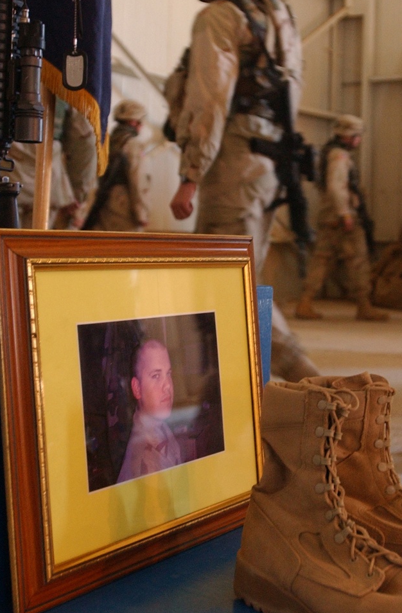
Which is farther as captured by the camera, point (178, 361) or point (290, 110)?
point (290, 110)

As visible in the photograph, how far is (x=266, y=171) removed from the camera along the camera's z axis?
281cm

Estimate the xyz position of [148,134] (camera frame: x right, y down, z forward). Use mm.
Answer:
(-450, -1476, 7201)

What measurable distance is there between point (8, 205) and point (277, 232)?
7.46 metres

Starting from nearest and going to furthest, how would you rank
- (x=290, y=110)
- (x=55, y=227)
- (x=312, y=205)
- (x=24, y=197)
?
(x=290, y=110) → (x=24, y=197) → (x=55, y=227) → (x=312, y=205)

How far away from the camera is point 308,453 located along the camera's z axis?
2.95 feet

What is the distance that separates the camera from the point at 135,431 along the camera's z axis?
104cm

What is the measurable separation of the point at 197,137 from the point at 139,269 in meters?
1.61

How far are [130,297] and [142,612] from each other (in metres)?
0.36

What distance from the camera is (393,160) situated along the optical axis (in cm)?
944

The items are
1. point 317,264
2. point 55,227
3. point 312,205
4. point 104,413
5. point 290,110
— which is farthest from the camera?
point 312,205

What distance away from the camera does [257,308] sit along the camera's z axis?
1.30m

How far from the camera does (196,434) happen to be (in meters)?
1.14

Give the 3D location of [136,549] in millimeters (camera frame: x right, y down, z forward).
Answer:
(-76, 287, 1026)

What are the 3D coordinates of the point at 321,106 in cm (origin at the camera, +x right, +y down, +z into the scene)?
(140, -233, 968)

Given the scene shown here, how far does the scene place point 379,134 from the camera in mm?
9525

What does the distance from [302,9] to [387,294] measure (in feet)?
10.9

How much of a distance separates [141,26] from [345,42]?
11.5ft

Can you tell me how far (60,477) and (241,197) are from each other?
1.94m

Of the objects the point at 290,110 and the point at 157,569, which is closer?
the point at 157,569

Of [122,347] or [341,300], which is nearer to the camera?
[122,347]

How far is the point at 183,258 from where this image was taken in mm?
1147

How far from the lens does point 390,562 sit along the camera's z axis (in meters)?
0.85
